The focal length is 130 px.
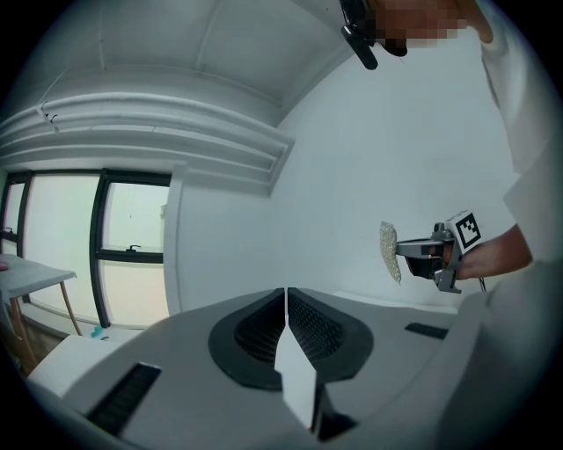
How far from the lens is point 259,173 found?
5.091 feet

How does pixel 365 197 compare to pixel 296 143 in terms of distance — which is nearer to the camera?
pixel 365 197

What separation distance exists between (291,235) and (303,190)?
40.9cm

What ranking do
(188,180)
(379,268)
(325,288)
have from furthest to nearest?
(188,180), (325,288), (379,268)

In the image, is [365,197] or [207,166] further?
[207,166]

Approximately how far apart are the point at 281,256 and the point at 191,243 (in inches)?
33.84

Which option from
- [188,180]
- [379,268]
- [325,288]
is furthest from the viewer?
[188,180]

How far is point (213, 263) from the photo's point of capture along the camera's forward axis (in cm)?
114.2

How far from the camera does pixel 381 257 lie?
0.559 metres

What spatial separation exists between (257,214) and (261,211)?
0.216ft

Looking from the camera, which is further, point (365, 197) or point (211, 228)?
point (211, 228)

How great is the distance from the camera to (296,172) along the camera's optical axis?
1192mm

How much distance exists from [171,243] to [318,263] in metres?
1.213

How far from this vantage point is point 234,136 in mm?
1076

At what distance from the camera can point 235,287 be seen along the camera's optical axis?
1.217m

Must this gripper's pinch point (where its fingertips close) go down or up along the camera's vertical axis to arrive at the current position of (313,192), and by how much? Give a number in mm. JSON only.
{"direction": "up", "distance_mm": 302}

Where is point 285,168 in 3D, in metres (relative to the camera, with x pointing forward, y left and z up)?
(1.344, -0.036, 0.594)

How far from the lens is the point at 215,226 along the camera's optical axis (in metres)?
1.204

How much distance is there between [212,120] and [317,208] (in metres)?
1.133

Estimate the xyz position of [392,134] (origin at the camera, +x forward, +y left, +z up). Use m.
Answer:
(0.499, -0.584, 0.473)

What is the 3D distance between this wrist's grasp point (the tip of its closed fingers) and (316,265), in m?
0.875

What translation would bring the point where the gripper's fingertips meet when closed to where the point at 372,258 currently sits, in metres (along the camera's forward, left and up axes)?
(0.487, -0.458, -0.126)

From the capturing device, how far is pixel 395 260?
0.209 metres

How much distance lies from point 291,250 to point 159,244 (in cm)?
134.6

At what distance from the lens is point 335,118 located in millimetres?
813

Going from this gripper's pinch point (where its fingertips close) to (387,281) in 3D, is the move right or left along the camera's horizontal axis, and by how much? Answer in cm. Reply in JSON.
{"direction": "right", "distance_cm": 50.2}

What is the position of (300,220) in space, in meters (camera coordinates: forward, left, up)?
(1.100, -0.153, 0.034)
